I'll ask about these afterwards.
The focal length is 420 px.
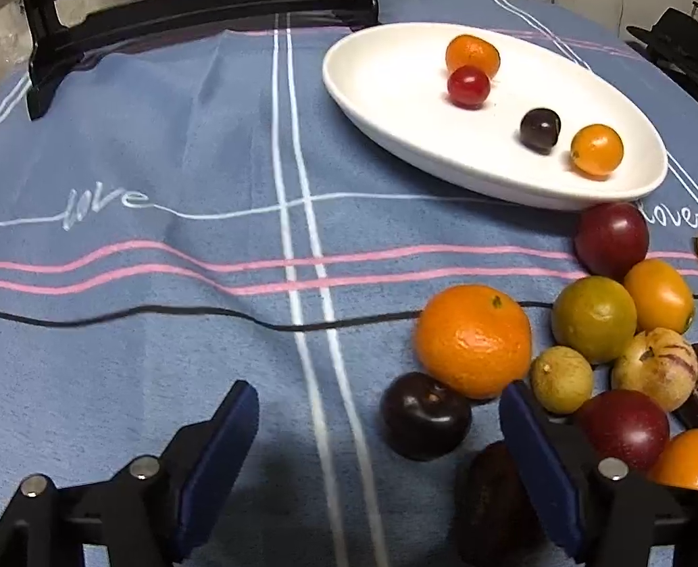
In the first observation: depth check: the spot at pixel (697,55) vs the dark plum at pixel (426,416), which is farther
the spot at pixel (697,55)
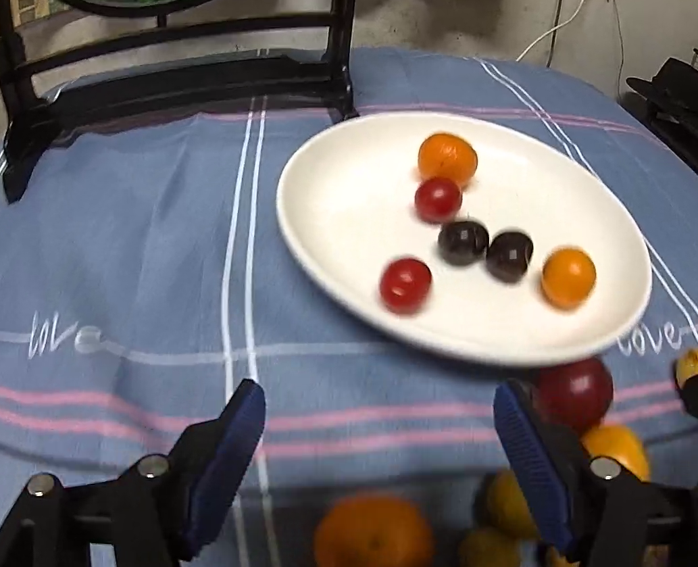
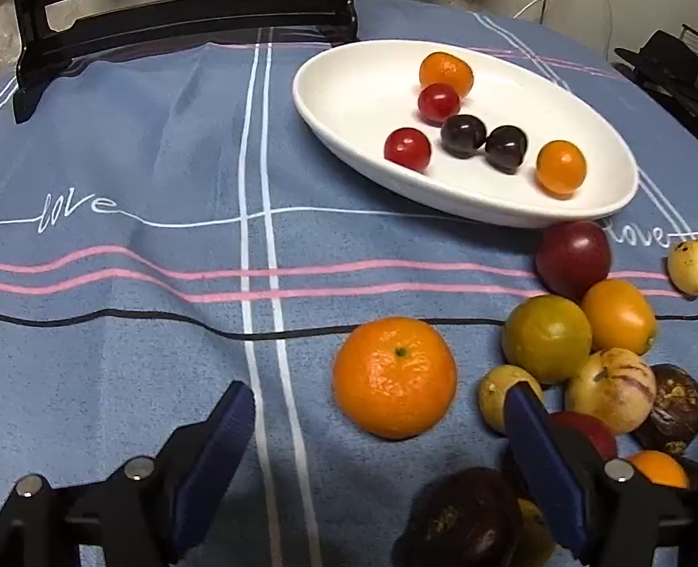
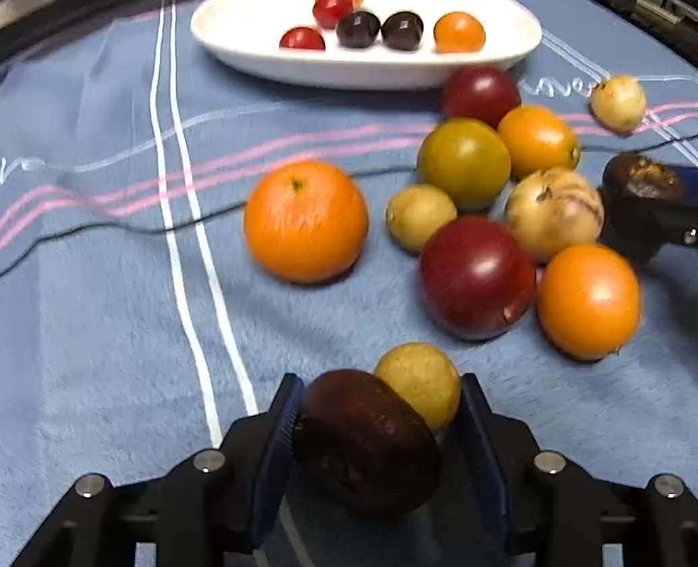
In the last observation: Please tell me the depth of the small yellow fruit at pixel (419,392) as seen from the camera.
about 4.0 in
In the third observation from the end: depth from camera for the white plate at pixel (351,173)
about 11.8 in
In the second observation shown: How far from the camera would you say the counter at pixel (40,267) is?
about 9.2 in
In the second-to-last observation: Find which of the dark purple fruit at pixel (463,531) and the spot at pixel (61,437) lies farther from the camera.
the spot at pixel (61,437)
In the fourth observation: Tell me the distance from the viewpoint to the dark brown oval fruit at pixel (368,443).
about 3.6 in
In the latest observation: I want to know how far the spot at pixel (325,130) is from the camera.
about 7.9 in
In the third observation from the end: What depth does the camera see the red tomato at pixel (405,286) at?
about 8.0 in
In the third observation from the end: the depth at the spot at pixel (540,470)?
about 3.1 in
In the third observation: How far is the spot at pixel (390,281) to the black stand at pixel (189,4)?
about 14.2 in
